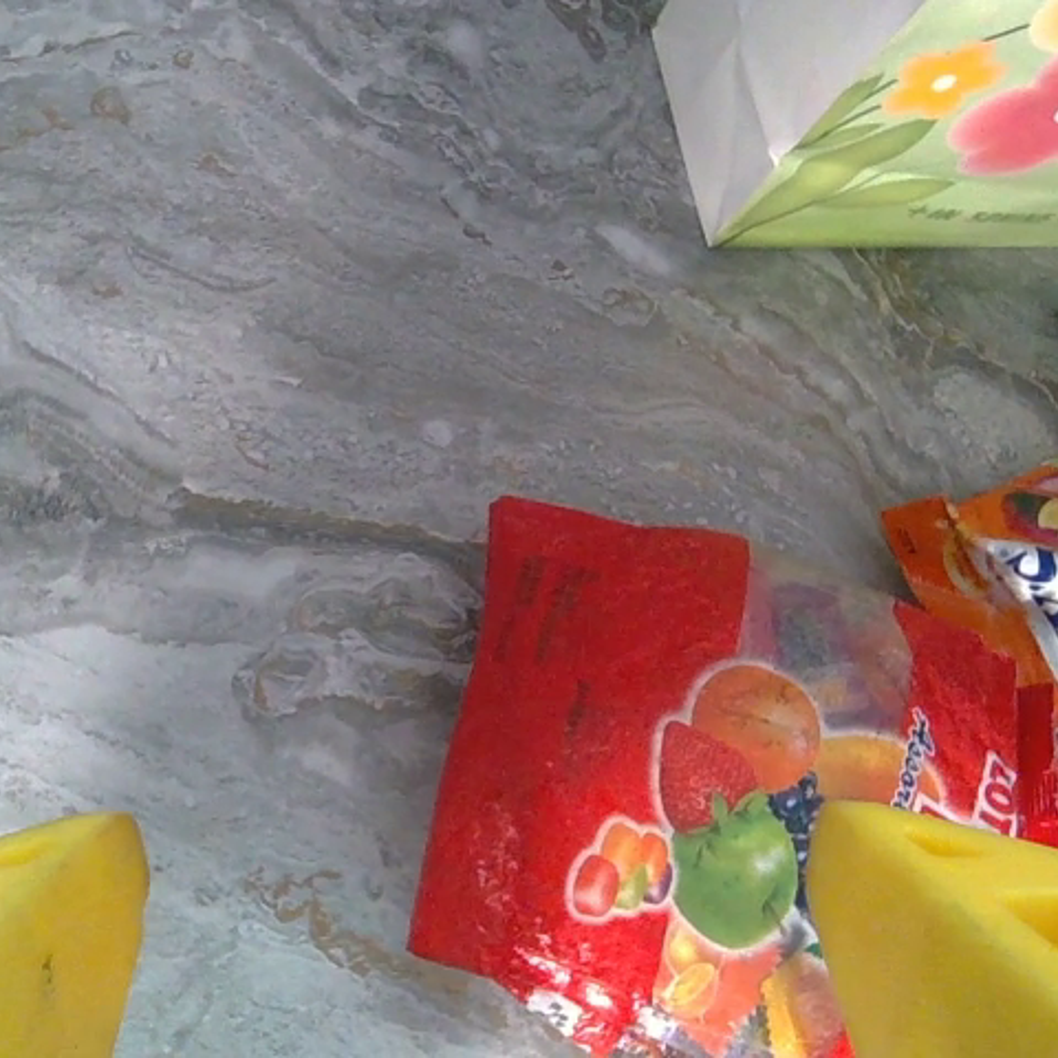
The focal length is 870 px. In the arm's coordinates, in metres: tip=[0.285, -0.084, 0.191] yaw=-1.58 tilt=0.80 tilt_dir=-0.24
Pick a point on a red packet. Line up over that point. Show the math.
Red packet: at (605, 728)
Going straight down, the gripper lands at: (341, 833)
Gap right in the picture ≈ 0.063 m
Gap up in the picture ≈ 0.027 m
Picture right, in the arm's axes = (cos(yaw), sin(yaw)) = (cos(-1.58), sin(-1.58)) = (-0.009, -1.000)
Picture up, in the arm's axes = (-sin(yaw), cos(yaw)) = (1.000, -0.009)
Move = gap right × picture right + gap up × picture up = 0.063 × (-0.009, -1.000) + 0.027 × (1.000, -0.009) = (0.026, -0.063) m
New position = tip + move = (0.285, -0.084) + (0.026, -0.063) = (0.311, -0.147) m
Length of the move = √(0.026² + (-0.063)²) = 0.068 m
Already lined up (within 0.02 m)? 0.068 ≥ 0.02, so no
